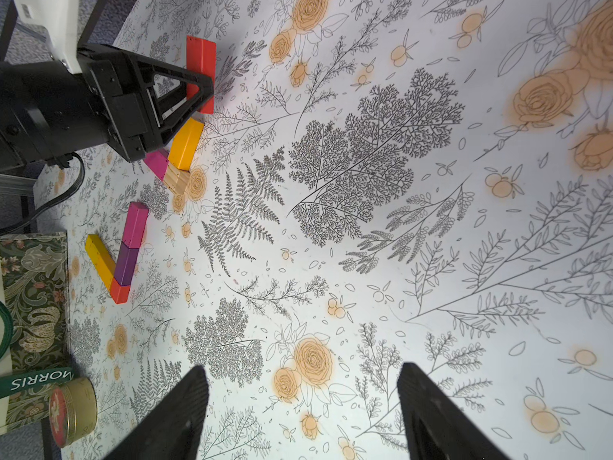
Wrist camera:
In the pointing direction, the distance still to close between the jaws and the blocks located at (137, 225) is 11.1 inches.
The left-right offset of the blocks located at (137, 225) with respect to the end effector is 9.7 inches left.
